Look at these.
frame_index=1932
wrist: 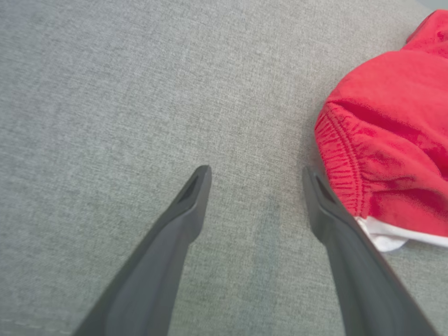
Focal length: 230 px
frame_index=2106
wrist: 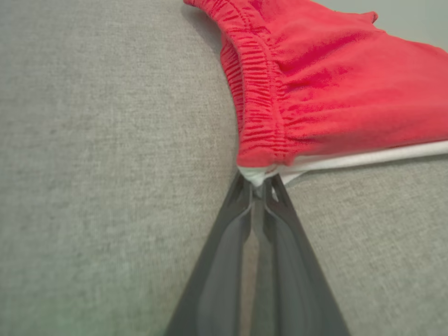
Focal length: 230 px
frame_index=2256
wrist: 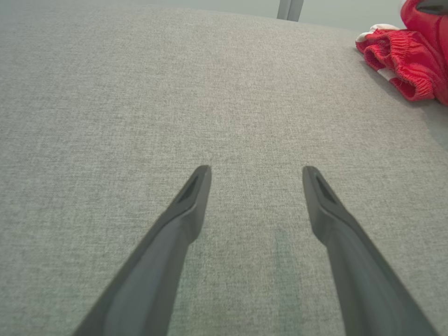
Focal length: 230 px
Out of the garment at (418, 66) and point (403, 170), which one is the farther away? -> the garment at (418, 66)
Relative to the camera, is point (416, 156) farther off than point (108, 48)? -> nope
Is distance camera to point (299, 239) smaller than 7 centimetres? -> nope
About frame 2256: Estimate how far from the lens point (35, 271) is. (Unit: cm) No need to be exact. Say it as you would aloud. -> twelve centimetres
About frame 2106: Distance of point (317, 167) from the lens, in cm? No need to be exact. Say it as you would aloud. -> eleven centimetres
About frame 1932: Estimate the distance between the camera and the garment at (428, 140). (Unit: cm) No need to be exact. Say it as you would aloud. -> eleven centimetres
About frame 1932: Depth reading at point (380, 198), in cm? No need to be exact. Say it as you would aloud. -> eleven centimetres
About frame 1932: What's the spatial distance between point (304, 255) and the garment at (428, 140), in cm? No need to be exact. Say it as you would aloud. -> nine centimetres
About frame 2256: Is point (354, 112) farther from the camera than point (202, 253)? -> yep
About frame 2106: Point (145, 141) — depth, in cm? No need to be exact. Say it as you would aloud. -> ten centimetres
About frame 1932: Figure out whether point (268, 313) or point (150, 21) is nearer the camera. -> point (268, 313)
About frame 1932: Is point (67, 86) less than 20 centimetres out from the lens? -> yep
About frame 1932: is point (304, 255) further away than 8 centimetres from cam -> yep
